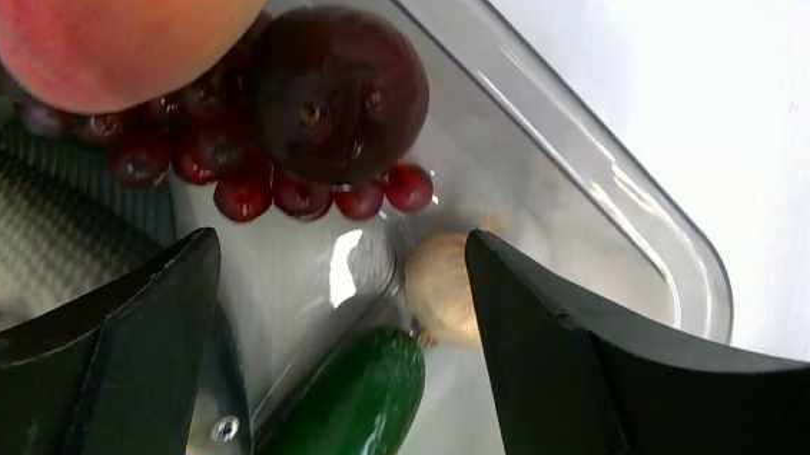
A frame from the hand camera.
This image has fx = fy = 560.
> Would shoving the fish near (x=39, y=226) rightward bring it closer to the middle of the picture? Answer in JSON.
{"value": "yes"}
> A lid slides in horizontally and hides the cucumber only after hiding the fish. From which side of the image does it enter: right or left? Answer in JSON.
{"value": "left"}
